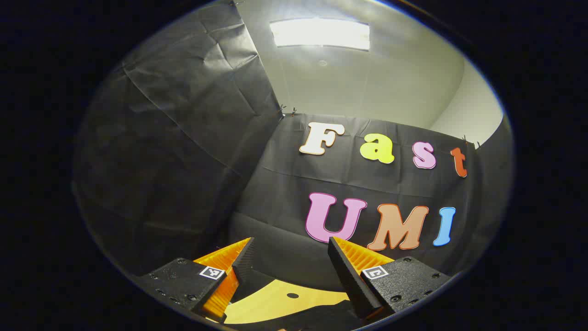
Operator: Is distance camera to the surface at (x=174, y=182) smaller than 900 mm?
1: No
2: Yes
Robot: 2
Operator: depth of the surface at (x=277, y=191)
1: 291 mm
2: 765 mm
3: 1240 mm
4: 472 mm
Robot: 2
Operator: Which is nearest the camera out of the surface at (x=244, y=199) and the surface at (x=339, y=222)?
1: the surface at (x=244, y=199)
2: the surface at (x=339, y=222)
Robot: 2
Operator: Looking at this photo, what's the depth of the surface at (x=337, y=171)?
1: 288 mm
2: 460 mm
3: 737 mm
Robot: 3
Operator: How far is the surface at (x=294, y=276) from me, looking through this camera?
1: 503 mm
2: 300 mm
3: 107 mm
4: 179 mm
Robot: 1
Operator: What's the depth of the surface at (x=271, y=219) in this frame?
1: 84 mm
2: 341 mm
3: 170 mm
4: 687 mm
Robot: 4
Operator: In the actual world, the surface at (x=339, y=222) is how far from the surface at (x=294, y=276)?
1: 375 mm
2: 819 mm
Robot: 1
